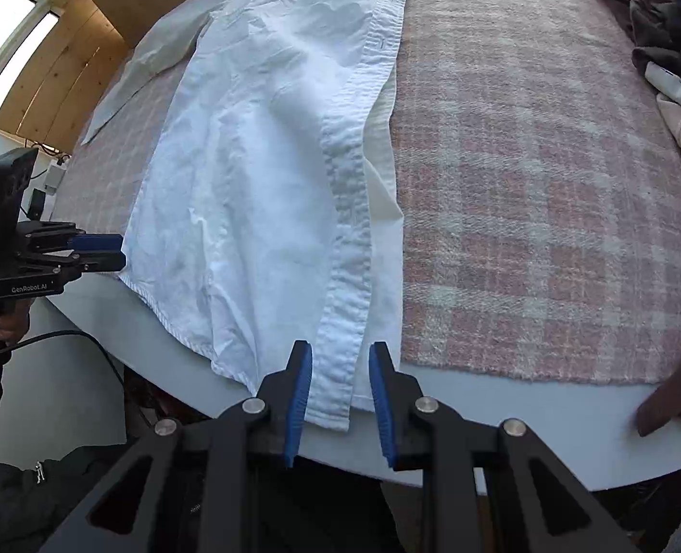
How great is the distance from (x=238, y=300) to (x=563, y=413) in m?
0.195

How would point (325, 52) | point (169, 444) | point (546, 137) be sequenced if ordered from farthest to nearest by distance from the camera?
point (325, 52) > point (546, 137) > point (169, 444)

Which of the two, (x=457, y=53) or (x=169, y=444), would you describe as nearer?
(x=169, y=444)

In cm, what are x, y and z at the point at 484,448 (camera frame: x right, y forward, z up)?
(3.9, 6.3, -4.7)

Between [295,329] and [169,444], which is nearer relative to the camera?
[169,444]

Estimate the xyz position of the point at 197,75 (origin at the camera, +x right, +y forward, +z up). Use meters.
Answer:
(-0.144, 0.220, 0.202)

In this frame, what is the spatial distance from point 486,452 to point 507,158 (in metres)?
0.145

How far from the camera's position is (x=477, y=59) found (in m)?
0.149

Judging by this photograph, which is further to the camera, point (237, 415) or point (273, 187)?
point (273, 187)

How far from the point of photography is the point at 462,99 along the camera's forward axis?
14.9 cm

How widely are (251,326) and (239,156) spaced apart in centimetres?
11.0

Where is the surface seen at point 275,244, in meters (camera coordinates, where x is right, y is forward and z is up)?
(-0.036, 0.160, 0.018)

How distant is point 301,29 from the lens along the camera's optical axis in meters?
0.189

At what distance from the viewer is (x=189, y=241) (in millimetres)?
193

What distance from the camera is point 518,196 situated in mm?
132

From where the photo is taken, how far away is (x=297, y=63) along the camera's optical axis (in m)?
0.174

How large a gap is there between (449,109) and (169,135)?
0.245 metres

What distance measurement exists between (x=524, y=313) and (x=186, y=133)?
0.941ft

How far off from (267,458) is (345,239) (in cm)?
10.5

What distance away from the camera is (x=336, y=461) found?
5.81 inches

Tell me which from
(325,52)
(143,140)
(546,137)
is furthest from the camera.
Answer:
(143,140)

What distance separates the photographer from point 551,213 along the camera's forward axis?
125 mm

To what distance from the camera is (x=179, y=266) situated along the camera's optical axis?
196 millimetres
